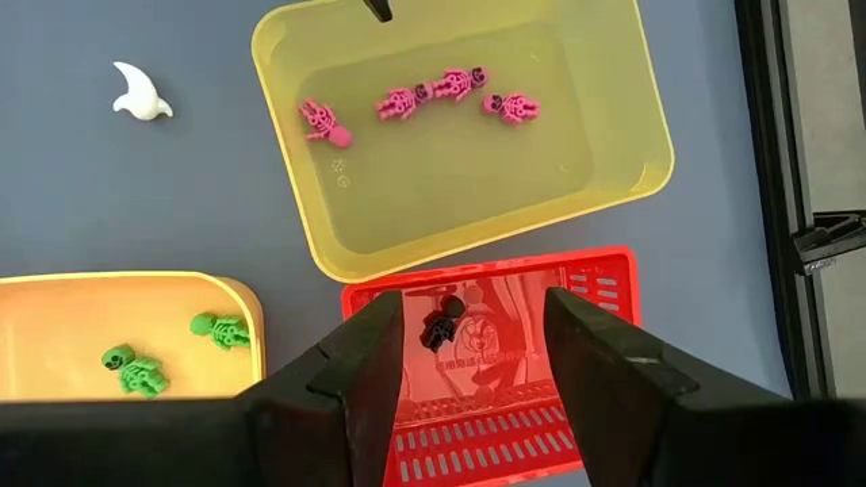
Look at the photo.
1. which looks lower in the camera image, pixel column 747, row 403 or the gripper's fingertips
pixel column 747, row 403
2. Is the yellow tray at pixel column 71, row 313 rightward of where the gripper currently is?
no
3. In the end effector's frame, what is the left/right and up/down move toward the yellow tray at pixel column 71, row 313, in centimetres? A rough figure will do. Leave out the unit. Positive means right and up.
-21, -6
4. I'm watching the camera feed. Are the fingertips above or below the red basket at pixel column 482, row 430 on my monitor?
above
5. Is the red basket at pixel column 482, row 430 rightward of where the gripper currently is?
yes
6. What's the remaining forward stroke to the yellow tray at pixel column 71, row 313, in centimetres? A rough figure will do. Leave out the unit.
11
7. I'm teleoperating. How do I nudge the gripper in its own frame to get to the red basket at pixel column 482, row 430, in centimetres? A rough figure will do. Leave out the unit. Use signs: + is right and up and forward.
2, -14, 11
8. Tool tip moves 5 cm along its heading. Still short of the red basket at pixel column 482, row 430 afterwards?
yes
